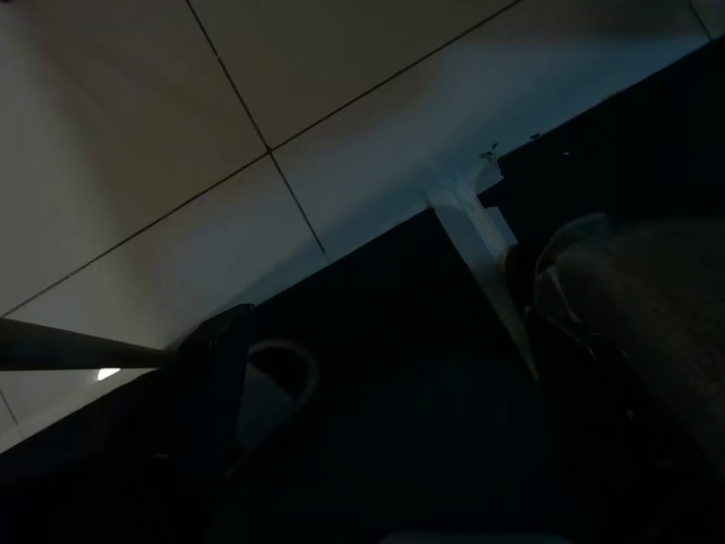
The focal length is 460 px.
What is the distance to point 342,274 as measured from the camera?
23.66 inches

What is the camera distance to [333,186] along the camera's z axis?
0.62 metres

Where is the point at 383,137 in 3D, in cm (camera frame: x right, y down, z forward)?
(2.4, -17.6, 60.9)

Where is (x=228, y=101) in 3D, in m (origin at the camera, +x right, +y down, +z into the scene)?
(-0.195, -0.242, 0.655)

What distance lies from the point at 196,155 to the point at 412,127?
308 millimetres

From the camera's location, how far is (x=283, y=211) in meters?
0.63

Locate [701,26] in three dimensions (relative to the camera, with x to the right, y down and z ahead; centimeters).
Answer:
(40.4, -29.4, 55.4)

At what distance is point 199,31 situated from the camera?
0.68 meters

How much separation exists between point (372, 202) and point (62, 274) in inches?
18.53

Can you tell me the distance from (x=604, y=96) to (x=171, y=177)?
1.916 feet

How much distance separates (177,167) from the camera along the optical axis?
2.170 ft

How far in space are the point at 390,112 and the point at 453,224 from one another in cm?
17.4

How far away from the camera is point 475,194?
573mm

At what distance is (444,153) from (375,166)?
0.09 meters

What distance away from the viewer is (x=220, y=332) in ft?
0.30

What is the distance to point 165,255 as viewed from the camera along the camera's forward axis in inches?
25.75

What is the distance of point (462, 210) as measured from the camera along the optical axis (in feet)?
1.88

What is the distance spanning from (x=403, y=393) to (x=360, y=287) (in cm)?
14.3
